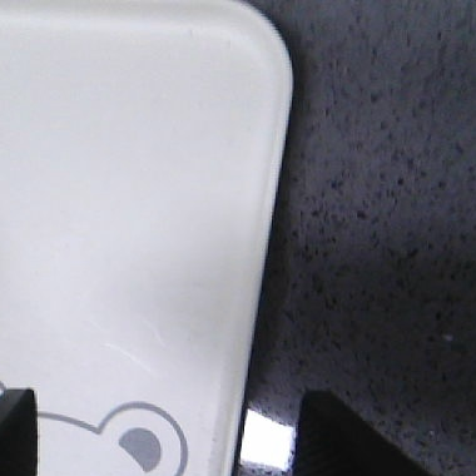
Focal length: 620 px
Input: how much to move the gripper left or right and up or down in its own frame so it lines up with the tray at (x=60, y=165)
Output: 0.041 metres to the left, then 0.026 metres up
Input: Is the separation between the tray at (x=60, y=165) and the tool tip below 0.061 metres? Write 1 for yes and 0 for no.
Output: 0
